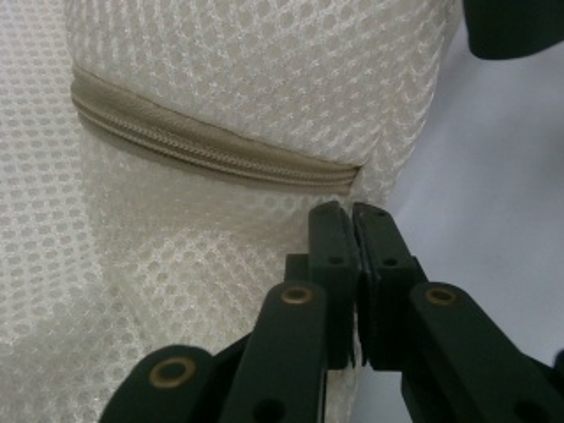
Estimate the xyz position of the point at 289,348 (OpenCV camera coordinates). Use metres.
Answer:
(0.001, 0.021, 0.060)

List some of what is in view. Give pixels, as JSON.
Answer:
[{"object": "mesh", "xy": [244, 80]}, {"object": "beige zipper", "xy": [201, 147]}]

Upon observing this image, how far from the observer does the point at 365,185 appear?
0.114 metres

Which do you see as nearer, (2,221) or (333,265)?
(333,265)

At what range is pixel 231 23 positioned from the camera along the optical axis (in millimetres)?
93

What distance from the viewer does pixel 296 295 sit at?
0.236ft

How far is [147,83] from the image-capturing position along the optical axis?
0.331 ft

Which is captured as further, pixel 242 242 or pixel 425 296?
pixel 242 242

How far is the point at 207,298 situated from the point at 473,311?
7.4cm

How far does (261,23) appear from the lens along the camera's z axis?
0.299 ft

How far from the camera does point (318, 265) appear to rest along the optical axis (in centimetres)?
7.7

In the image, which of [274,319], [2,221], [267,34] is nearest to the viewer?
[274,319]

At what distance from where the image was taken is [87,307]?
11.6 cm

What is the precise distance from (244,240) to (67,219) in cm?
6.5

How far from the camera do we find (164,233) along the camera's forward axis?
0.395 ft

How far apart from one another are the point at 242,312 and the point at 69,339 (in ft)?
0.151

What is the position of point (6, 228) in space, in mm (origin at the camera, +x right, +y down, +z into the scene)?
(-89, 5, 129)
